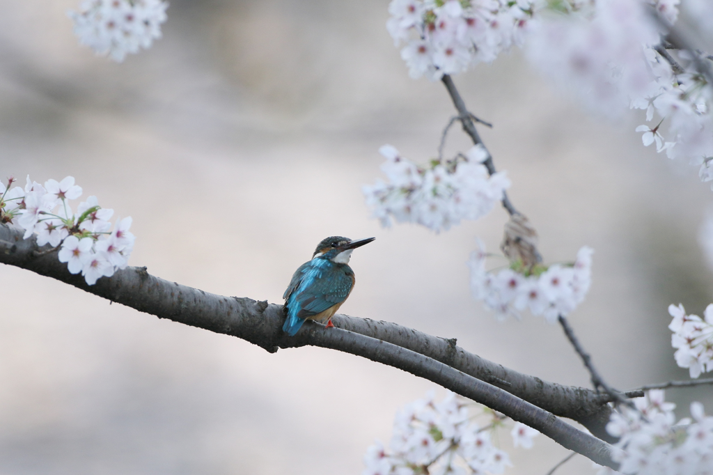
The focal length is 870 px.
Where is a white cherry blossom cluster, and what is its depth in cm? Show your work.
Location: (443, 441)
Opposite edges: (367, 448), (537, 433)
Span in the image = sqrt((537 - 367)^2 + (448 - 433)^2) = 171 px
Actual span ≈ 18.9 cm
Distance from the camera = focal length * actual span / span in the image = 870 * 18.9 / 171 = 96.2 cm
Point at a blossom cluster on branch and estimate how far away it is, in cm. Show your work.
Location: (436, 190)
Opposite edges: (364, 195), (508, 184)
Span in the image = sqrt((508 - 364)^2 + (195 - 184)^2) = 144 px
Actual span ≈ 13.0 cm
Distance from the camera = focal length * actual span / span in the image = 870 * 13.0 / 144 = 78.5 cm
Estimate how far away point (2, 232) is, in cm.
95.0
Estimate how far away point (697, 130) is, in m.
0.94
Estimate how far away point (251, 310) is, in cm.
108.1
